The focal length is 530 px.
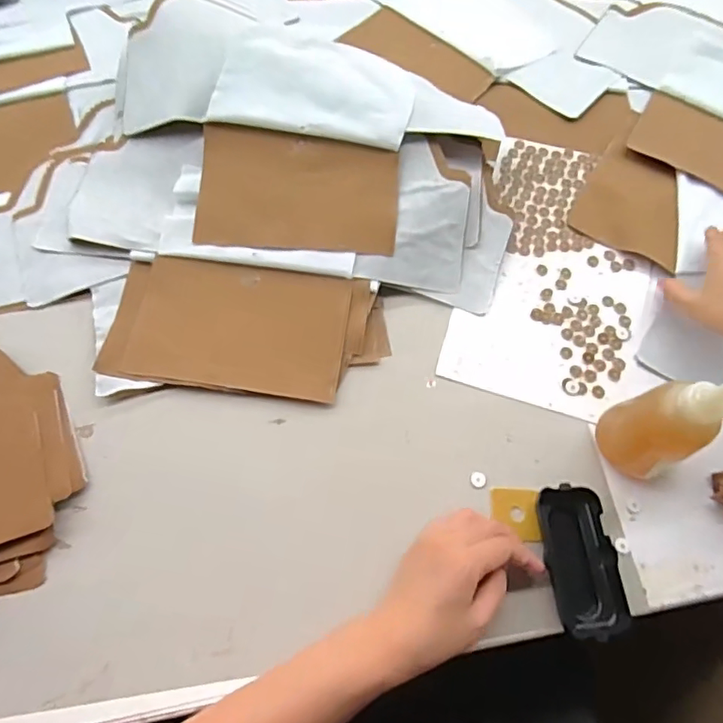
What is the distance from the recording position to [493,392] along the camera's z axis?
19.87 inches

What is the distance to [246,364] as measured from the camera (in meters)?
0.498

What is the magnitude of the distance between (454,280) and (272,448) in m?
0.242

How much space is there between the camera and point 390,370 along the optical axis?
0.512 m

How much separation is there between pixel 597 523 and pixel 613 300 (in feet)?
0.742

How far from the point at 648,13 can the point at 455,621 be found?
30.48 inches

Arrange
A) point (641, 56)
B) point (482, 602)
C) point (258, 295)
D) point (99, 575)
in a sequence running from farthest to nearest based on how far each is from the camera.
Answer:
point (641, 56)
point (258, 295)
point (99, 575)
point (482, 602)

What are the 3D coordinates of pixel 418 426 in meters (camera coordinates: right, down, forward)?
(0.052, 0.060, 0.492)

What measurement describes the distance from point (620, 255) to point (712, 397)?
0.762 feet

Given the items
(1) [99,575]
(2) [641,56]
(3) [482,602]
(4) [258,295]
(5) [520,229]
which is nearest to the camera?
(3) [482,602]

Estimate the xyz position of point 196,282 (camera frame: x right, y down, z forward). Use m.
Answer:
(-0.164, -0.079, 0.527)

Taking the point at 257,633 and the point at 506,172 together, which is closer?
the point at 257,633

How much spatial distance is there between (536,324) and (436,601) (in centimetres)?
28.3

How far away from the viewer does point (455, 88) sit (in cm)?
64.0

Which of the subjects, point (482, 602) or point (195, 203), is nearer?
point (482, 602)

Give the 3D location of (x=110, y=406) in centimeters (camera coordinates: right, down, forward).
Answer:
(-23.1, 4.1, 49.0)

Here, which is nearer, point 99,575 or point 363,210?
point 99,575

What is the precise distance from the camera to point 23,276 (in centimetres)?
53.9

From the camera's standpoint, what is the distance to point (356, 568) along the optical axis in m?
0.451

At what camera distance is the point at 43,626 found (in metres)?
0.415

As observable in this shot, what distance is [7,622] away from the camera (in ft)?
1.361

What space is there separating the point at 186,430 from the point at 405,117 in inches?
14.73

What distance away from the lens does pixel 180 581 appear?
0.438m
